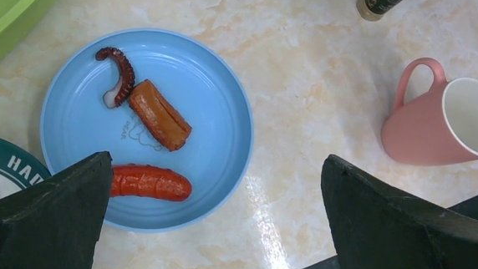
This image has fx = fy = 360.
Tapping the red sausage at [149, 181] on its right side as the camera sees it: will that move the red sausage at [149, 181] away from the pink mug at [447, 129]?

yes

If someone meant to list the pink mug at [447, 129] and the red sausage at [149, 181] from right to left but mistakenly went left to right, which would they name first, the pink mug at [447, 129] or the red sausage at [149, 181]?

the red sausage

